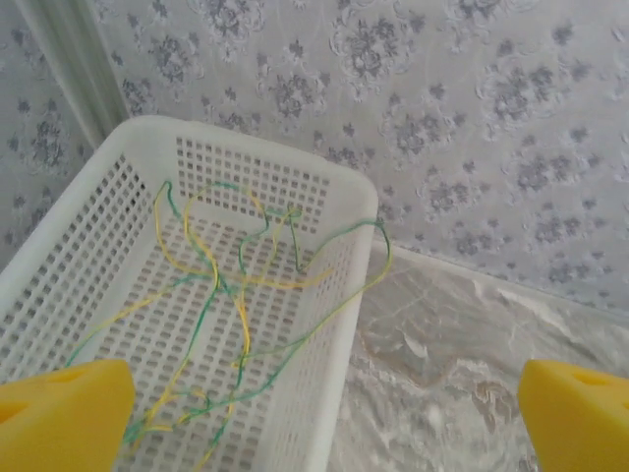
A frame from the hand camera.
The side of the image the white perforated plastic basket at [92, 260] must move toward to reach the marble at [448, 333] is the right.
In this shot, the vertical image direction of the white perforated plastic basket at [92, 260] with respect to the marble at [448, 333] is up.
